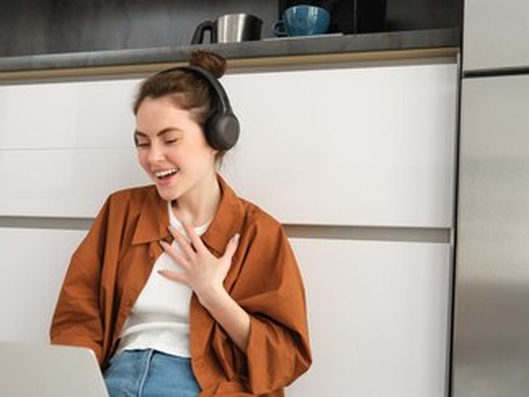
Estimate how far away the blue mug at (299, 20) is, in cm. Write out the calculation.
Endpoints: (276, 24), (330, 24)
True size: about 11.6 cm
Size in pixels = 330 - 276 = 54 px
Focal length: about 780 px
Distance = focal length * true size / size in pixels = 780 * 11.6 / 54 = 167.6 cm
